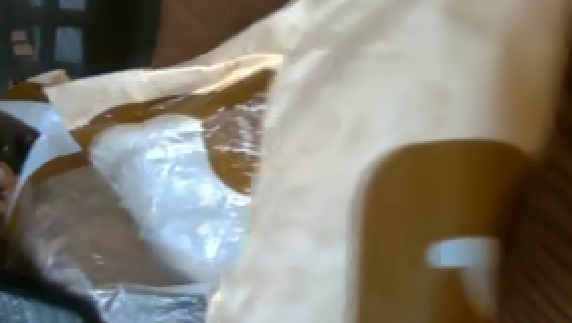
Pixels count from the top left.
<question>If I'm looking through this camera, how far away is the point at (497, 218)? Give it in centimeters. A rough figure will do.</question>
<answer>6 centimeters</answer>
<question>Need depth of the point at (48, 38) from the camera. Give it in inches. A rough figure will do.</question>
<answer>15 inches</answer>
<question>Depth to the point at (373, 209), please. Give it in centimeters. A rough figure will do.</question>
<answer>7 centimeters</answer>
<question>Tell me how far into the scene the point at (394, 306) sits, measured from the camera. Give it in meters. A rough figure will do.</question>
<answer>0.06 meters</answer>
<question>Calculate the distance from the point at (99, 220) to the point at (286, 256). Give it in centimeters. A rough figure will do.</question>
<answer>8 centimeters</answer>
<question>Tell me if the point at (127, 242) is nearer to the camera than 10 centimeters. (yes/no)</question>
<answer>No</answer>
